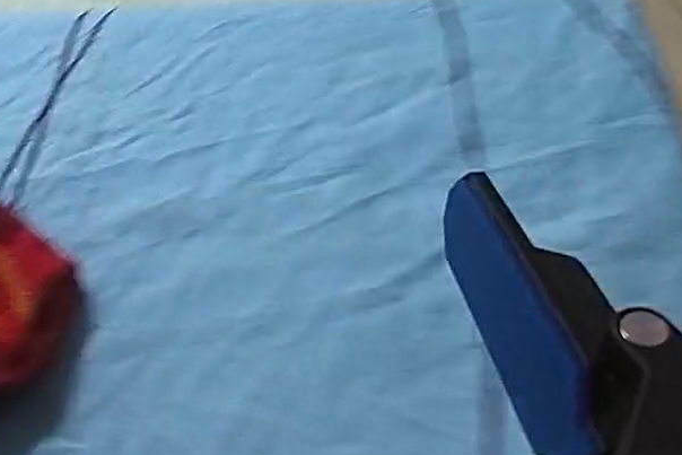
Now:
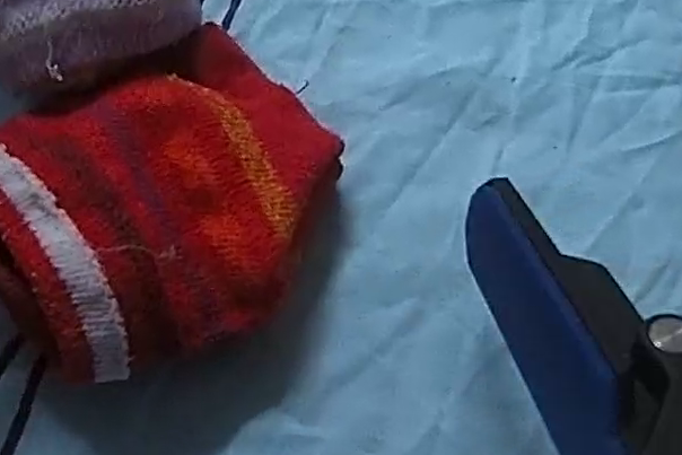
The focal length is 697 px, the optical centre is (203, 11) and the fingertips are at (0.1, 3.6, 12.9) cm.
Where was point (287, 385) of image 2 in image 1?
[58, 417]
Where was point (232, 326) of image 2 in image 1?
[3, 379]
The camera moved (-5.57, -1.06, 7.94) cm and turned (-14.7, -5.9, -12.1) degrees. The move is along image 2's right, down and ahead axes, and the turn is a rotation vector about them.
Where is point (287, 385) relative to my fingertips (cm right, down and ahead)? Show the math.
Match in image 1: (58, 417)
Lens distortion: too large to triangulate
Depth ≈ 11.5 cm
Right of the camera ≈ 1.6 cm
Down from the camera ≈ 6.9 cm
From the fingertips = (right, down, depth) - fingertips = (1.6, 6.9, 11.5) - (0.1, 3.6, 12.9) = (1.5, 3.3, -1.4) cm
If I closed now, would that point be between the fingertips? no
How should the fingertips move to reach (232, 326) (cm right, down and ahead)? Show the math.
Match in image 1: (3, 379)
Lens distortion: too large to triangulate
Depth ≈ 11.1 cm
Right of the camera ≈ 0.5 cm
Down from the camera ≈ 5.4 cm
From the fingertips = (right, down, depth) - fingertips = (0.5, 5.4, 11.1) - (0.1, 3.6, 12.9) = (0.4, 1.8, -1.8) cm
If I closed now, would that point be between the fingertips? maybe
